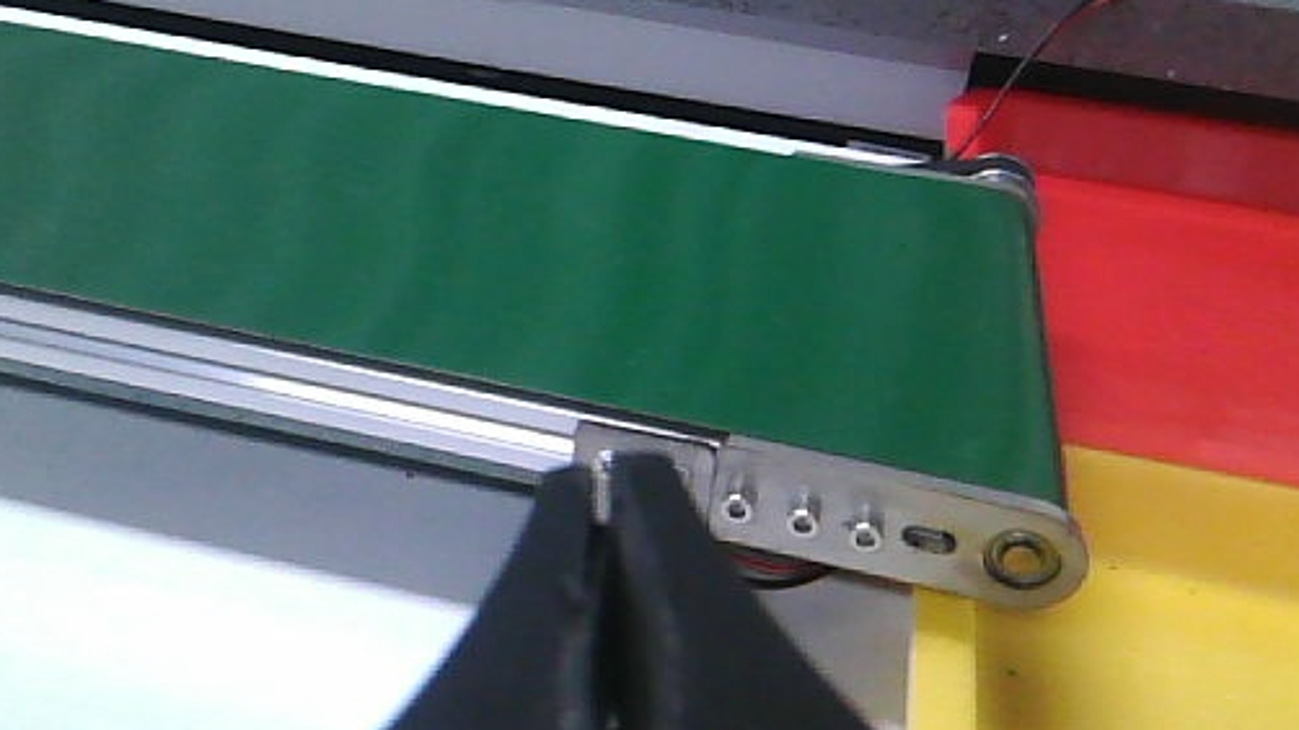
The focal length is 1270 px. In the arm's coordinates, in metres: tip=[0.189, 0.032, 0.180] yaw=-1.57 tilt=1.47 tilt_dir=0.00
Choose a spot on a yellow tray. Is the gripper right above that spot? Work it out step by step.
Yellow tray: at (1222, 702)
Where the gripper would land: below the picture
Gap right in the picture ≈ 0.160 m
Gap up in the picture ≈ 0.144 m
Picture right, in the arm's axes = (cos(yaw), sin(yaw)) = (cos(-1.57), sin(-1.57)) = (0.001, -1.000)
Picture up, in the arm's axes = (-sin(yaw), cos(yaw)) = (1.000, 0.001)
Move = gap right * picture right + gap up * picture up = 0.160 * (0.001, -1.000) + 0.144 * (1.000, 0.001) = (0.144, -0.160) m
Goal = tip + move = (0.189, 0.032) + (0.144, -0.160) = (0.333, -0.128) m
Length of the move = sqrt(0.144^2 + (-0.160)^2) = 0.215 m
Lined up (within 0.02 m)? 0.215 >= 0.02, so no
